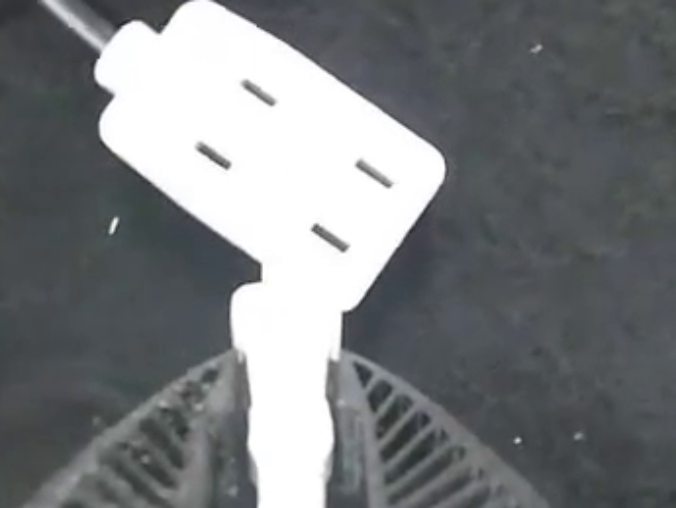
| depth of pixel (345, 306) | 136 mm |
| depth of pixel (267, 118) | 138 mm |
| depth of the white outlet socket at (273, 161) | 137 mm |
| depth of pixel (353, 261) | 136 mm |
